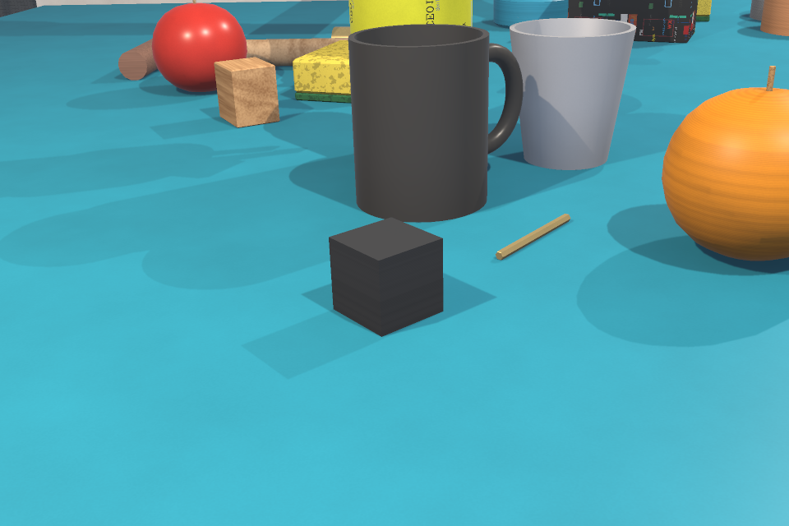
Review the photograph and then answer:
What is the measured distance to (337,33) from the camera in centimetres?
86.4

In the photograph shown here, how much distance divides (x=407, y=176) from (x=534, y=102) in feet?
0.37

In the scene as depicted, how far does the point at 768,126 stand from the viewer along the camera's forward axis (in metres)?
0.34

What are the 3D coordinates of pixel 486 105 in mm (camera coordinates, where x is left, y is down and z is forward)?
(-47, -80, 439)

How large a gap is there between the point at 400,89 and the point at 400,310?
129 millimetres

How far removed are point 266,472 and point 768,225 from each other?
22.3 cm

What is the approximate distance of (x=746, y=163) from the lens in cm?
34.3

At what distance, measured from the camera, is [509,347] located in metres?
0.32

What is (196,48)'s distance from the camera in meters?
0.69

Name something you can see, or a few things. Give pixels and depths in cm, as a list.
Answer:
- cube [386,274]: 32.0 cm

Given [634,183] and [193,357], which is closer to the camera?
[193,357]

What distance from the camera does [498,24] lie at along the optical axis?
1.00m

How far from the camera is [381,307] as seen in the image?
323 millimetres

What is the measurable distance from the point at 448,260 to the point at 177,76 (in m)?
0.40

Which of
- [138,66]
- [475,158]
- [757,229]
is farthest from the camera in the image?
[138,66]

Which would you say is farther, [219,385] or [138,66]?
[138,66]

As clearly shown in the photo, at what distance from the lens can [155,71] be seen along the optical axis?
822 mm

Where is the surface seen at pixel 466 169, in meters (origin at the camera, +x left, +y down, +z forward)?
(-0.036, -0.047, 0.434)
